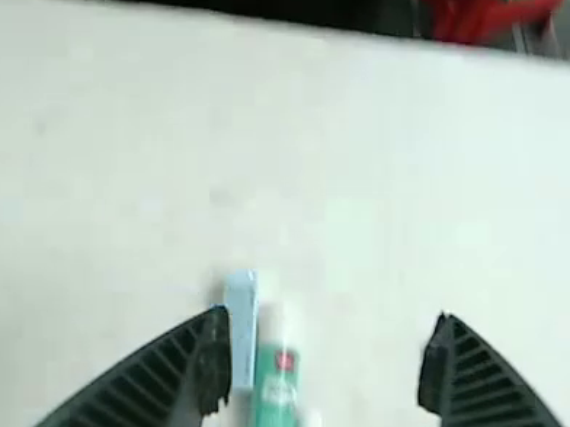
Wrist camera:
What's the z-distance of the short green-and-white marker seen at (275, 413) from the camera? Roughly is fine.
0.27m

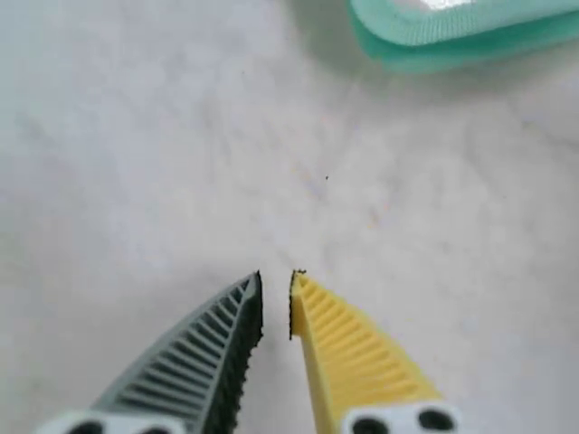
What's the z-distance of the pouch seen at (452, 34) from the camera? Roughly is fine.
0.15m

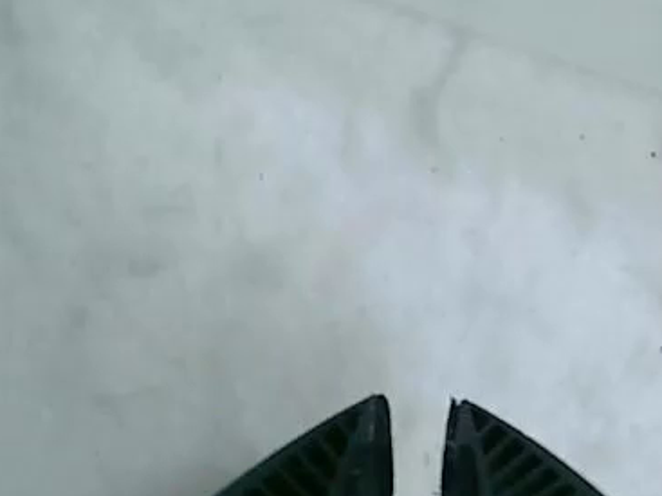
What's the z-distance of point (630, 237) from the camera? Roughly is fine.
0.17m

